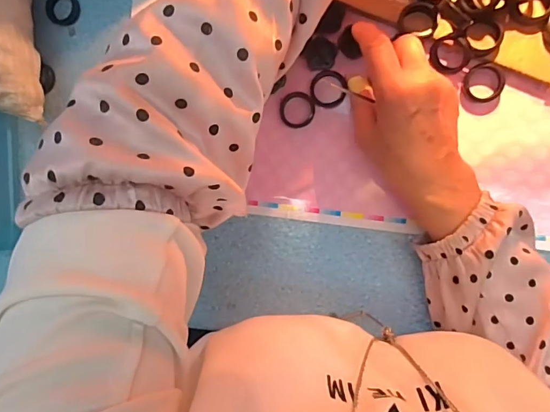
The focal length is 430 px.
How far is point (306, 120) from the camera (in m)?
0.40
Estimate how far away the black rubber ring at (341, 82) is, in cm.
39.7
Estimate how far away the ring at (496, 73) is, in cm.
36.9
